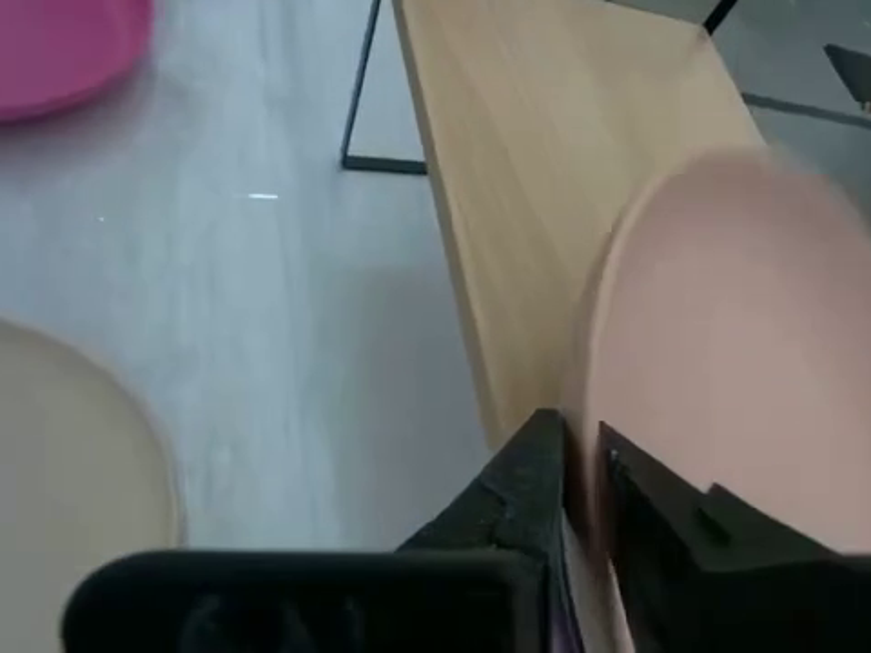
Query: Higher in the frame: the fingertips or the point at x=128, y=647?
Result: the fingertips
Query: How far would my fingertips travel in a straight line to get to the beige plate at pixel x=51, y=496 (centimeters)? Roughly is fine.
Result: 25
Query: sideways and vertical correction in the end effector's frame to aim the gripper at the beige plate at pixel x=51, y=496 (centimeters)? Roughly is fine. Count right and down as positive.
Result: -20, 9
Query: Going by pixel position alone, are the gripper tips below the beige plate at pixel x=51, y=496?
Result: no
